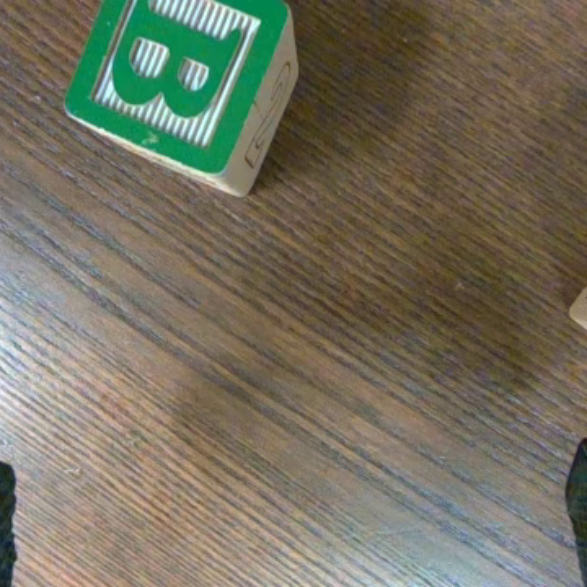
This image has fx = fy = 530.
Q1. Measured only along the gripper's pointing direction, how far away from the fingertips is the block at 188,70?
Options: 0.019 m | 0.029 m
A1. 0.029 m

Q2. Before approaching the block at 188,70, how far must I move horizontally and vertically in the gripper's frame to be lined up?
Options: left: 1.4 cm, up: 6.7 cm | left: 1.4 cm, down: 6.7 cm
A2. left: 1.4 cm, up: 6.7 cm

